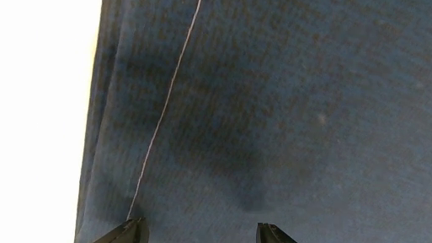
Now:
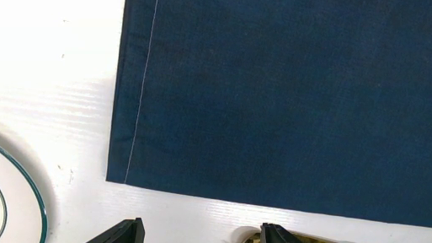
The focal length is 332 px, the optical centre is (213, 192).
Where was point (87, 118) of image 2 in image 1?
[31, 214]
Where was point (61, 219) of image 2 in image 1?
out of view
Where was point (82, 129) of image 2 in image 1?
[26, 227]
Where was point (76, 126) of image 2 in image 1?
[12, 223]
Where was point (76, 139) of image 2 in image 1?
[16, 237]
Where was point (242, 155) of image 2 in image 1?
out of view
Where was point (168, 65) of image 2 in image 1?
[198, 153]
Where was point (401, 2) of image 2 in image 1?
out of view
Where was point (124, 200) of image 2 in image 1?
out of view
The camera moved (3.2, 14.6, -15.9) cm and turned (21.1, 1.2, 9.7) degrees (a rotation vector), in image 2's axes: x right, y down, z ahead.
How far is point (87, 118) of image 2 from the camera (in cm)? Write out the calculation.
Match in image 1: (31, 214)
Lens distortion: small
Corrected for the turn = (31, 214) rotated by (-21.1, -1.2, -9.7) degrees = (18, 384)
Parallax in y = 384 - 118 = 266 px
Pixels from centre = 384 - 192 = 192 px
Depth = (focal length · move down - pixels from centre · move ahead) / parallax = (332 · 14.6 - 192 · (-15.9)) / 266 = (4847.2 - (-3052.8)) / 266 = 7900 / 266 = 29.7 cm
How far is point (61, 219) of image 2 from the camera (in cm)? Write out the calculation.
Match in image 1: out of view, so can't triangulate
Estimated depth ≈ 33.2 cm
